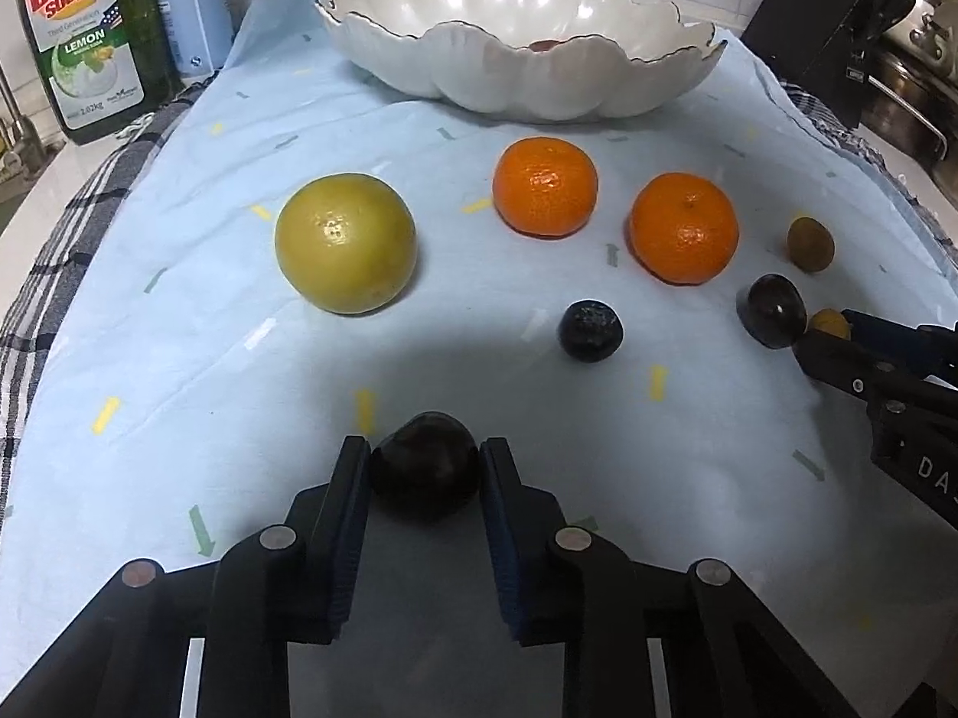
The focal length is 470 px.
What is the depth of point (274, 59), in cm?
35.0
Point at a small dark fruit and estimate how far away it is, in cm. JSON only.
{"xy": [589, 334], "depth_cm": 14.7}
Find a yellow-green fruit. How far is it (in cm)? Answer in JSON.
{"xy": [347, 234], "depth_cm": 14.0}
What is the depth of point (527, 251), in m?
0.18
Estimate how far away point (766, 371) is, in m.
0.14
